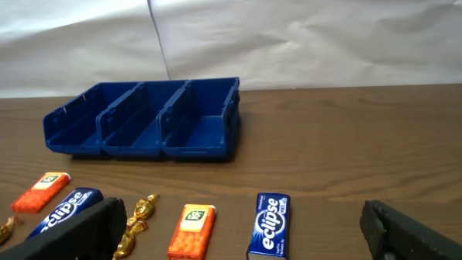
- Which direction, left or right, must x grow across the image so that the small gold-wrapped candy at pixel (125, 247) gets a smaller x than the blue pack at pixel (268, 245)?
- right
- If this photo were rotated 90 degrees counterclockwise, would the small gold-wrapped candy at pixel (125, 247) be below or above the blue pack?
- below
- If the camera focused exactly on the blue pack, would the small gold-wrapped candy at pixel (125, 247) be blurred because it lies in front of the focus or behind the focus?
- in front of the focus
